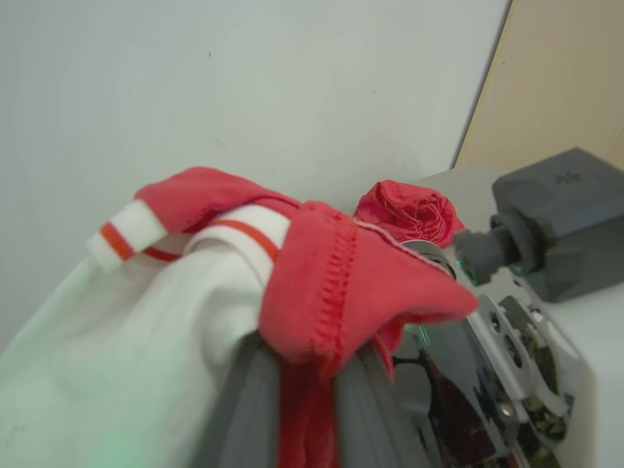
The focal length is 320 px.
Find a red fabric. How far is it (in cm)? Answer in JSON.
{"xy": [405, 208], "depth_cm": 53.1}
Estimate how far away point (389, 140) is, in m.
1.12
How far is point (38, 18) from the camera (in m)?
0.41
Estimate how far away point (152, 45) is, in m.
0.52
